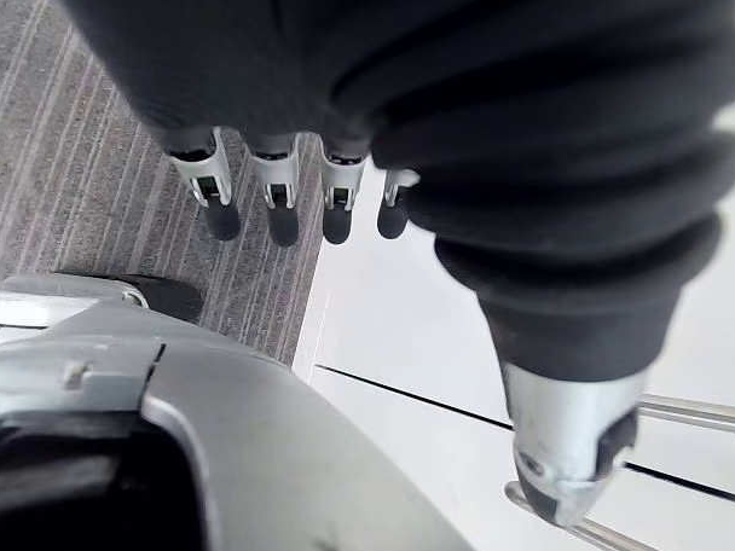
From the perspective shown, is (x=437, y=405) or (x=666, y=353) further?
(x=437, y=405)

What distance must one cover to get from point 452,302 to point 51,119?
0.538 metres

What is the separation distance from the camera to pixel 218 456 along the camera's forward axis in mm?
67

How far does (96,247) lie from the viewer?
48.4cm

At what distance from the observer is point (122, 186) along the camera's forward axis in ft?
1.638

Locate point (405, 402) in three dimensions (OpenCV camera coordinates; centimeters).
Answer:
(3.9, 13.1, 37.2)

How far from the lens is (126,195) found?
501 millimetres

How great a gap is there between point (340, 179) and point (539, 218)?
0.344ft

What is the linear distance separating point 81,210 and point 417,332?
0.453 meters

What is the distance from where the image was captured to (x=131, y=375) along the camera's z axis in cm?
9.5

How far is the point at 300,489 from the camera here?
0.211ft

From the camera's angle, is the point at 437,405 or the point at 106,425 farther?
the point at 437,405

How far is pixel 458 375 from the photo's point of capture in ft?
1.016

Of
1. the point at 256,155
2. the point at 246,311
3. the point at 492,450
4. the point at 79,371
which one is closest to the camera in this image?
the point at 79,371

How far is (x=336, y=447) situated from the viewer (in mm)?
60

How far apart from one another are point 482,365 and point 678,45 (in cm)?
27.3

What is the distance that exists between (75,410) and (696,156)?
0.420 ft

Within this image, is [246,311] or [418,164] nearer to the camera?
[418,164]

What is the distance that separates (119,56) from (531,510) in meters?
0.271

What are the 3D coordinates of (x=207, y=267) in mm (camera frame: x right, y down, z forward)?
(-240, -12, 551)

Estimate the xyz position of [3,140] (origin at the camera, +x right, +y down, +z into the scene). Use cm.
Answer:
(-43.4, -16.0, 43.9)

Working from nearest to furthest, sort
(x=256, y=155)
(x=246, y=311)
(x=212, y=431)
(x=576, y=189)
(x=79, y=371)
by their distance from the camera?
1. (x=576, y=189)
2. (x=212, y=431)
3. (x=79, y=371)
4. (x=256, y=155)
5. (x=246, y=311)

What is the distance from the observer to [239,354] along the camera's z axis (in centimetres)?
11.9
